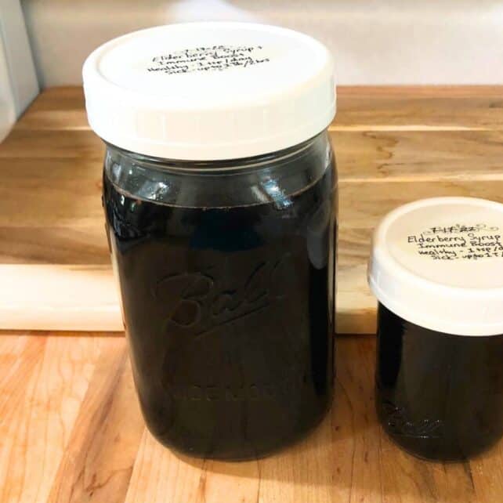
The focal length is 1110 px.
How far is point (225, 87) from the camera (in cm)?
41.1
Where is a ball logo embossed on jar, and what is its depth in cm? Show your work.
Position in the image: (222, 297)
Edge pixels: (167, 306), (291, 272)
Size in pixels = sqrt((291 - 167)^2 + (306 - 272)^2) = 129 px
Physical size: about 5.2 cm
Depth = focal length * physical size / size in pixels = 1110 * 5.2 / 129 = 44.7 cm
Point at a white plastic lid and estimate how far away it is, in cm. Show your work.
Position in the image: (210, 91)
Edge pixels: (85, 93), (332, 86)
Size in pixels = sqrt((332 - 85)^2 + (93 - 86)^2) = 247 px
Physical size: about 9.2 cm
Depth = focal length * physical size / size in pixels = 1110 * 9.2 / 247 = 41.3 cm
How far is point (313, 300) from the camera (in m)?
0.47
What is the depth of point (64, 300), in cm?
56.5
